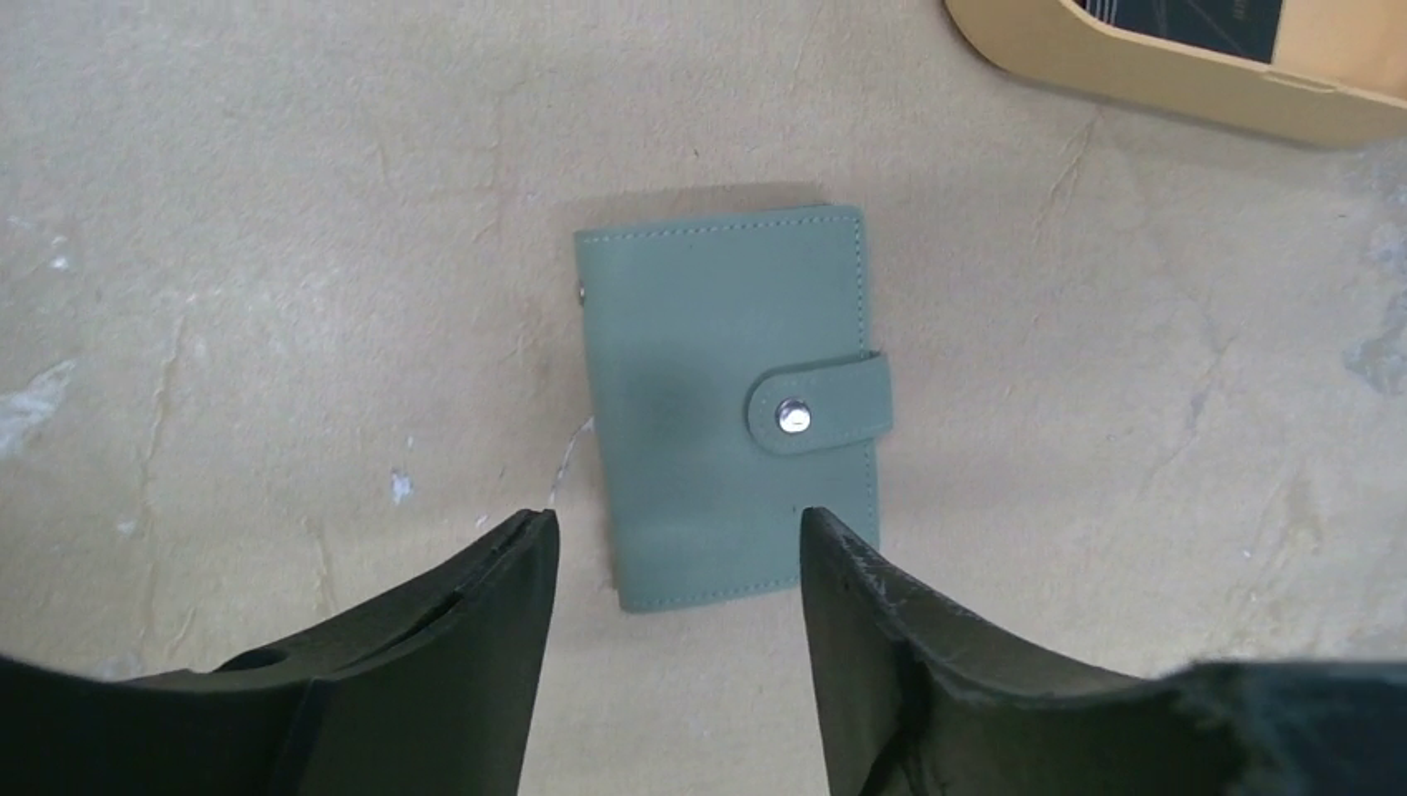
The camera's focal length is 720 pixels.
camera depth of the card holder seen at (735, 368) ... 189 mm
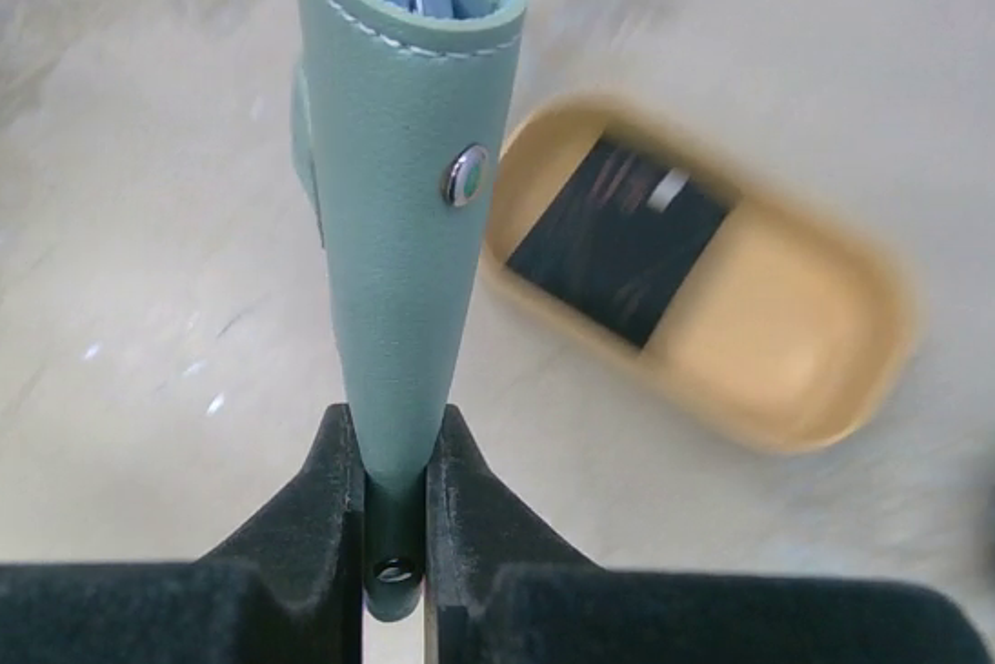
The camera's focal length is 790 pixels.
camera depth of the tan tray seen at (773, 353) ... 373 mm
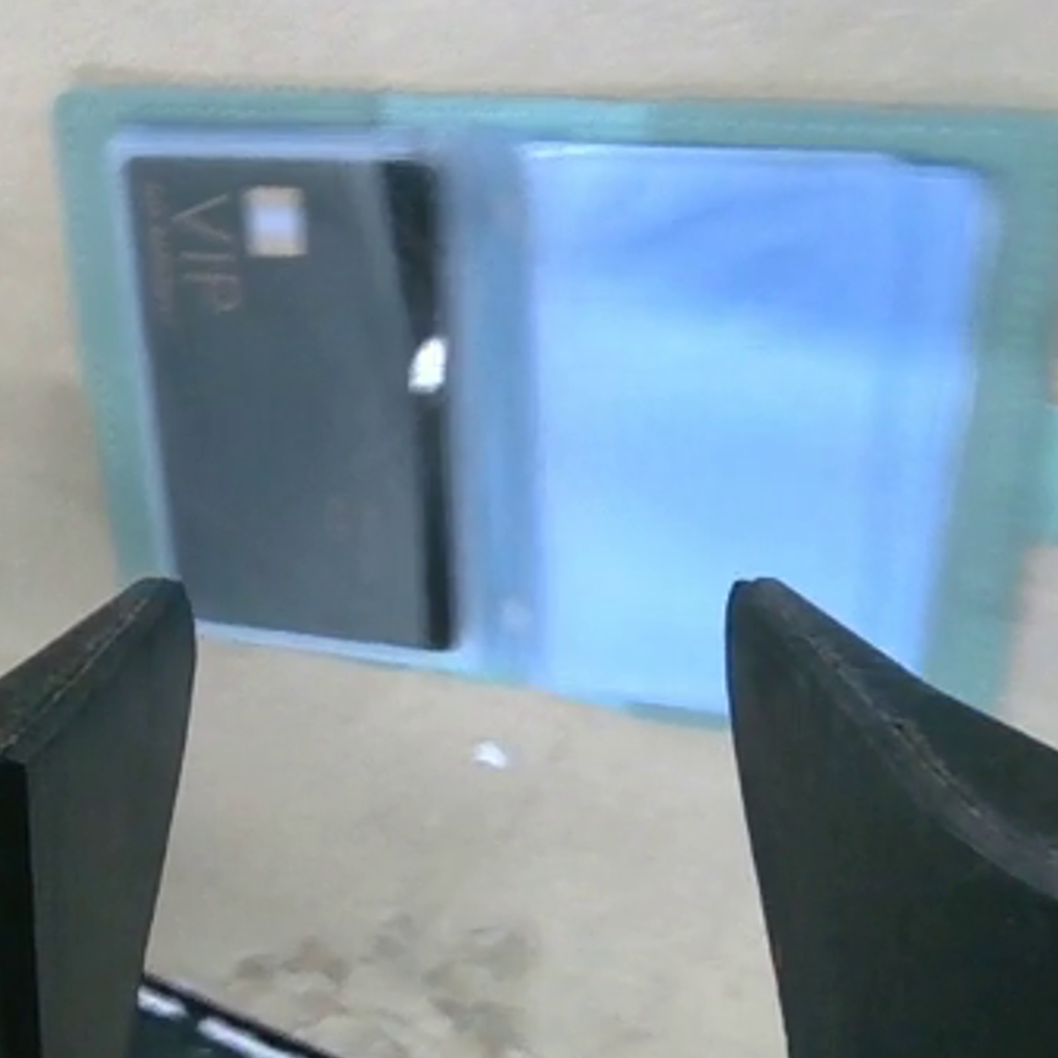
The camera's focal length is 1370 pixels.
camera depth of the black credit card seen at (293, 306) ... 230 mm
